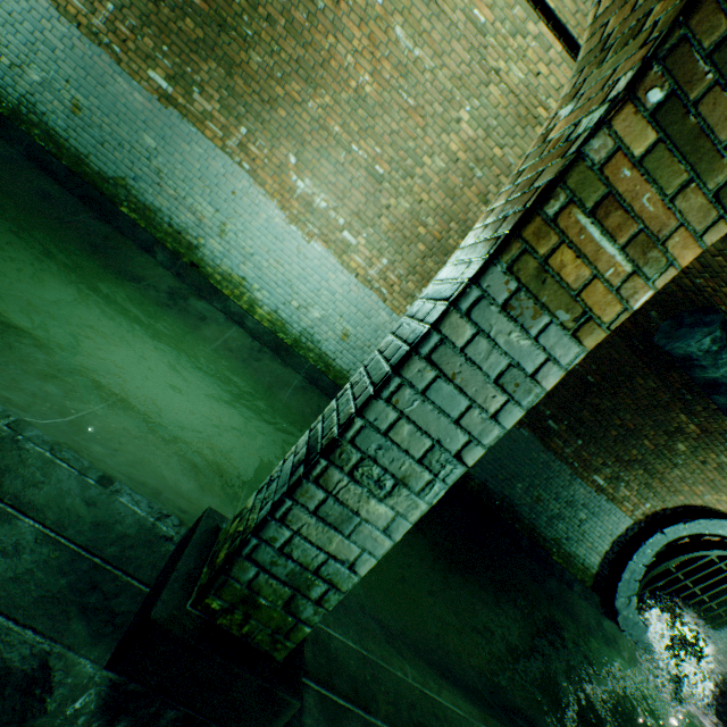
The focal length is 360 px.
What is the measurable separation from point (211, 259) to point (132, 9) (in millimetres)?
3335

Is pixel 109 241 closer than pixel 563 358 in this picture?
No

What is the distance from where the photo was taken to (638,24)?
117 centimetres

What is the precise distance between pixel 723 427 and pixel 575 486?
2.53 metres

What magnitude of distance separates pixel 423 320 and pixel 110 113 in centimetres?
647

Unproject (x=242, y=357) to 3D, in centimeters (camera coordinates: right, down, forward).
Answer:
(-181, -9, 545)

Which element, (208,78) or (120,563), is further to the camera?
(208,78)

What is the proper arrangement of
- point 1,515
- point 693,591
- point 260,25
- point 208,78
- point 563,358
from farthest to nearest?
point 693,591 → point 208,78 → point 260,25 → point 1,515 → point 563,358

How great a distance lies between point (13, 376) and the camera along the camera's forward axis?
225 centimetres

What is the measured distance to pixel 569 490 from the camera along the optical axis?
7.17 meters

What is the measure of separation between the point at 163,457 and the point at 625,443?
7.76 m

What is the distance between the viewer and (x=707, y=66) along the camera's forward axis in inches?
39.1

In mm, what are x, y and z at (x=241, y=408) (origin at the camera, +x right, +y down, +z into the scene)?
(-1555, 571, 4629)

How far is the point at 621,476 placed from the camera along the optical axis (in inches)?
282

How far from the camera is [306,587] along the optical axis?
131 centimetres

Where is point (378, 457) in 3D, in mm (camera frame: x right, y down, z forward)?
(52, 316, 1226)

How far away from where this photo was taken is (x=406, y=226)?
572cm

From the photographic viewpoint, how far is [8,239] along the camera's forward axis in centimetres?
395

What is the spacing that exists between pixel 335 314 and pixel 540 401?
4050mm

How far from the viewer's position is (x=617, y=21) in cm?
134

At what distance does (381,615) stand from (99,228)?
19.6ft

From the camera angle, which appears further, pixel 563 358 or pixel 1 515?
pixel 1 515

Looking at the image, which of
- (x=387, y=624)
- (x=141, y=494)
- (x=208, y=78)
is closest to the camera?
(x=141, y=494)
